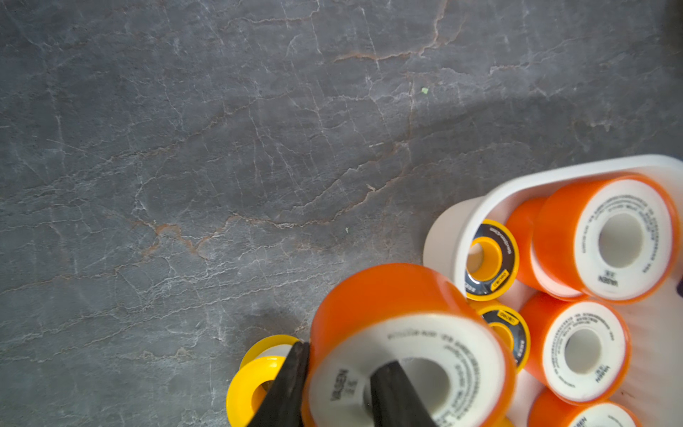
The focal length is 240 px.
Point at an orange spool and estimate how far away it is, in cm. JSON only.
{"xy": [395, 313], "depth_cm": 6.9}
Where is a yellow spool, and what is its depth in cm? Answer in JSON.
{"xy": [503, 319], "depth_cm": 17.0}
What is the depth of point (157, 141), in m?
0.165
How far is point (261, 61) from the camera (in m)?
0.170
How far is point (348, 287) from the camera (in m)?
0.085
